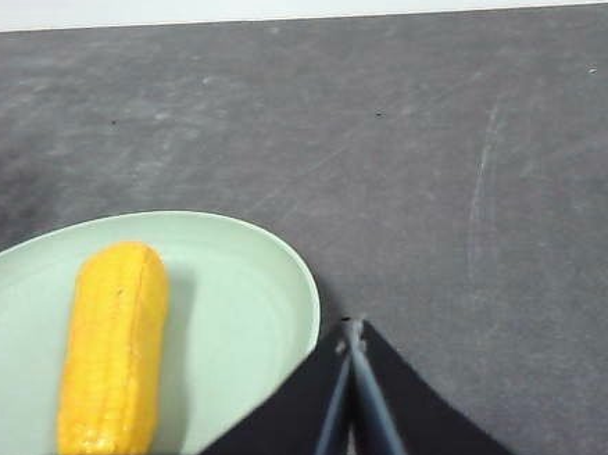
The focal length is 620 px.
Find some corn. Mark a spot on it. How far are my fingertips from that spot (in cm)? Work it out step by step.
Where the fingertips would meet: at (352, 338), depth ~ 13.4 cm
Corn: at (117, 316), depth ~ 26.9 cm
Ahead = object depth - fingertip depth = 26.9 - 13.4 = 13.5 cm
Right of the fingertips ~ -10.1 cm
Down from the fingertips ~ 1.7 cm
Straight-line distance = sqrt(ahead**2 + right**2 + down**2) = sqrt(13.5**2 + (-10.1)**2 + 1.7**2) = 16.9 cm
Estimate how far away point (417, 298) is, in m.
0.33
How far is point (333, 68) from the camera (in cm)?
62.0
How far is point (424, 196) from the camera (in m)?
0.41
